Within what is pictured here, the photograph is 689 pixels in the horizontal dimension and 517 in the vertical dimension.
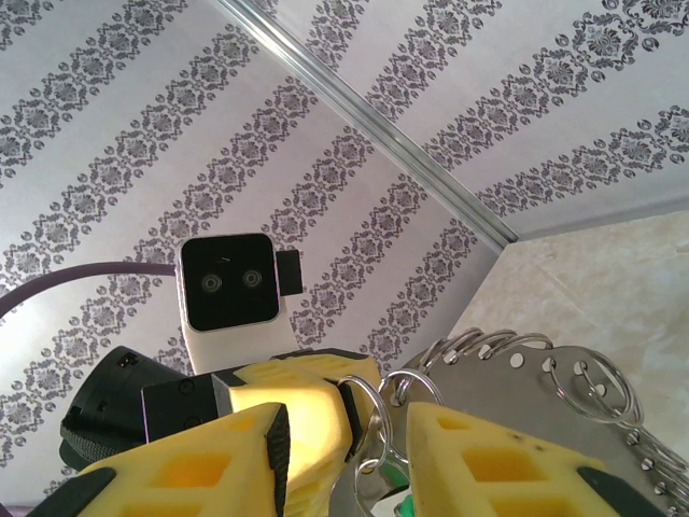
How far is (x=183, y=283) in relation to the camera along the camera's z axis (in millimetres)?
185

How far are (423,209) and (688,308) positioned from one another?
0.476 meters

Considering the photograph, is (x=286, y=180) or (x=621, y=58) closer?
(x=621, y=58)

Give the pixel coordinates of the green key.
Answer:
[405, 504]

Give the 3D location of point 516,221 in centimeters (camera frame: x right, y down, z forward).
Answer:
(31.5, -7.7, 77.7)

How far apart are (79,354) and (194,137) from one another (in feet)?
1.287

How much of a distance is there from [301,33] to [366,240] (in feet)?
1.227

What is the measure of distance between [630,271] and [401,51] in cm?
42.1

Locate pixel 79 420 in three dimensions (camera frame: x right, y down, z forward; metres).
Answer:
(-0.137, 0.081, 0.215)

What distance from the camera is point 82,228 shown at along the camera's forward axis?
2.165 feet

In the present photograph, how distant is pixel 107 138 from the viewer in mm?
678

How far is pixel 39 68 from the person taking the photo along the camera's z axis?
65.7 cm

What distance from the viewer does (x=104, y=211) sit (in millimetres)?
670

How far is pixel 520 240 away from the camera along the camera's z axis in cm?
80.3

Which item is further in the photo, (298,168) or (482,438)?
(298,168)

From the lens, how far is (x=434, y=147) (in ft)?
2.458

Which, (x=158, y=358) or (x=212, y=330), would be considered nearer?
(x=212, y=330)

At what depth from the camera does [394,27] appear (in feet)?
1.907
